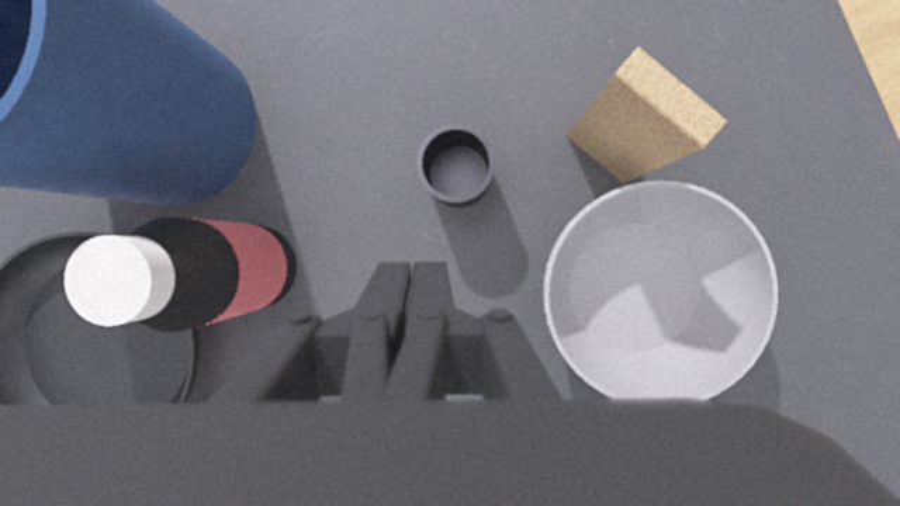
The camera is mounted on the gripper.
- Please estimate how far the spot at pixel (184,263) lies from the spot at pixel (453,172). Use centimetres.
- 13.8 centimeters
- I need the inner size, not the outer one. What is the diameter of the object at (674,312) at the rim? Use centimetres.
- 9.8 centimeters
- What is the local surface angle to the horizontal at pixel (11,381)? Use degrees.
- 51 deg
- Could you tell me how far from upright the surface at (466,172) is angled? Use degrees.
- 90 deg
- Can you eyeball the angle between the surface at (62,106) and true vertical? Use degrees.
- 0 deg
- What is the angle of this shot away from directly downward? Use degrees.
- 4 deg
